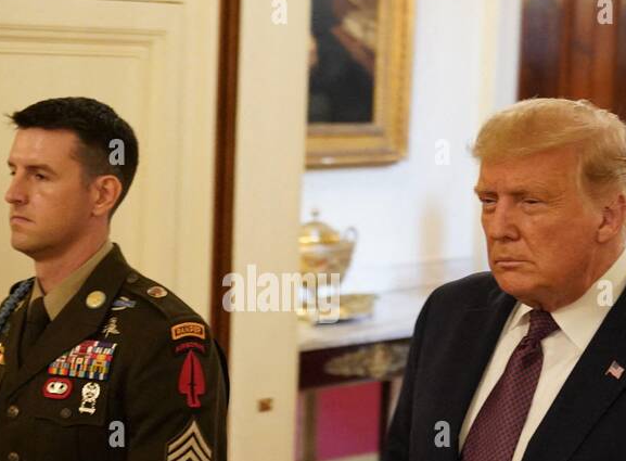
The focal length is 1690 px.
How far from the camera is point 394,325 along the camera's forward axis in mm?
5685

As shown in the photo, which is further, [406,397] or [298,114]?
[298,114]

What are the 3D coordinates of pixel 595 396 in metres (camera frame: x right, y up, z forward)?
(0.37, -0.22, 2.24)

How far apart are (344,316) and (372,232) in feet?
2.28

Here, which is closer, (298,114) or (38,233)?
(38,233)

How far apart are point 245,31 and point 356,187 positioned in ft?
9.03

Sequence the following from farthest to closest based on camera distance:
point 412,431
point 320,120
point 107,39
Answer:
1. point 320,120
2. point 107,39
3. point 412,431

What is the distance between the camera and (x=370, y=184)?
20.4ft

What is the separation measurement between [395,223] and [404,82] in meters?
0.52

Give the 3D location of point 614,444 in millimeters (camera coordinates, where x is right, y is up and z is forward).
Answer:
(394, -279, 2201)

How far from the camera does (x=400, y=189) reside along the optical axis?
6.33 meters

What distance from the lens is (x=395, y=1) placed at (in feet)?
20.2

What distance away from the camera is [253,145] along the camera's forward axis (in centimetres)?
348

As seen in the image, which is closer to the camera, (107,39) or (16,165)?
(16,165)

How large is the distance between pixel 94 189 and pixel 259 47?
0.88 metres

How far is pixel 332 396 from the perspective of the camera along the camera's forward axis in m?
8.67

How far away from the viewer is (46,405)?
2590 millimetres

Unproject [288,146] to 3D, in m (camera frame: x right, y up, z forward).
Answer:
(-0.05, 0.17, 3.54)

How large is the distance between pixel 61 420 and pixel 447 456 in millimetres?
620

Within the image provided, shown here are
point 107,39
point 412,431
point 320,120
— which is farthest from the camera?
point 320,120

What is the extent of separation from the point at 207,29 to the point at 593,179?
52.2 inches

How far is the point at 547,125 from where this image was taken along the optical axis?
7.36 feet

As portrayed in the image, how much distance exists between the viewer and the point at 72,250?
268 centimetres
